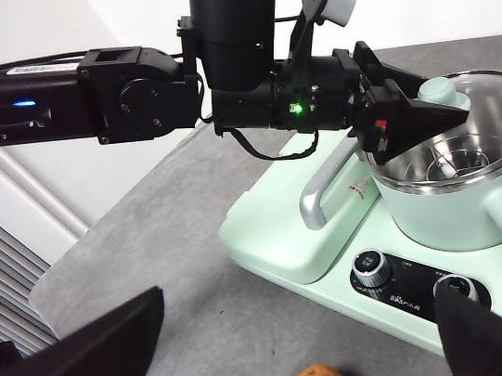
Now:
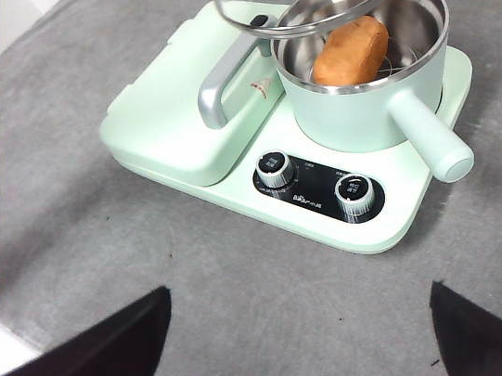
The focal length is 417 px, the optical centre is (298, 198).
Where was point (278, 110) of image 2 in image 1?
[375, 210]
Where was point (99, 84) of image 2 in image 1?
[224, 191]
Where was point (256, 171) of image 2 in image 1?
[353, 270]
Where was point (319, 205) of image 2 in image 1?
[418, 307]
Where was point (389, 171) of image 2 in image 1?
[492, 272]
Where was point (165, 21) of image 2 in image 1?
[281, 134]
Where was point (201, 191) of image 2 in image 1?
[302, 289]
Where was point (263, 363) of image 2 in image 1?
out of view
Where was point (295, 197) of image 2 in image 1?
[392, 297]
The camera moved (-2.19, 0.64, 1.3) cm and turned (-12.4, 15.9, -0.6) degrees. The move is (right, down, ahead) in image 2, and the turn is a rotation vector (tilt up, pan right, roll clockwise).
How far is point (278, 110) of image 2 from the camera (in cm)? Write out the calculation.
Match in image 1: (375, 210)
Lens distortion: small
With the camera's turn undone = (375, 210) rotated by (12.4, -15.9, 0.6) degrees = (259, 119)
Disparity in x = 259 − 278 = -19 px
Pixels from centre = 259 − 298 = -39 px
Depth = (focal length × move right − pixels from centre × move ahead) / disparity = (417 × (-2.19) − (-39) × 1.3) / (-19) = (-913.23 − (-50.7)) / (-19) = -862.53 / (-19) = 45.4 cm
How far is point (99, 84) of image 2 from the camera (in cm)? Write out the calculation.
Match in image 1: (224, 191)
Lens distortion: small
With the camera's turn undone = (224, 191) rotated by (12.4, -15.9, 0.6) degrees = (91, 92)
Disparity in x = 91 − 99 = -8 px, too small to triangulate
Depth by eye ≈ 66.9 cm
